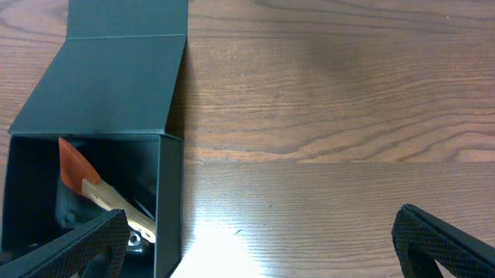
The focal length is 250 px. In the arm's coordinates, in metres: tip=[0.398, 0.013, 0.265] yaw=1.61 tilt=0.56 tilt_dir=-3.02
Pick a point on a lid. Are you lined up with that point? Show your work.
Lid: at (104, 91)
Going straight down, the gripper lands at: (255, 186)
Offset right in the picture ≈ -0.211 m
Offset up in the picture ≈ 0.131 m
Picture right, in the arm's axes = (cos(yaw), sin(yaw)) = (cos(1.61), sin(1.61)) = (-0.039, 0.999)
Picture up, in the arm's axes = (-sin(yaw), cos(yaw)) = (-0.999, -0.039)
Move = offset right × picture right + offset up × picture up = -0.211 × (-0.039, 0.999) + 0.131 × (-0.999, -0.039) = (-0.123, -0.216) m
New position = tip + move = (0.398, 0.013) + (-0.123, -0.216) = (0.275, -0.203) m
Length of the move = √((-0.123)² + (-0.216)²) = 0.249 m
Lined up (within 0.02 m)? 0.249 ≥ 0.02, so no
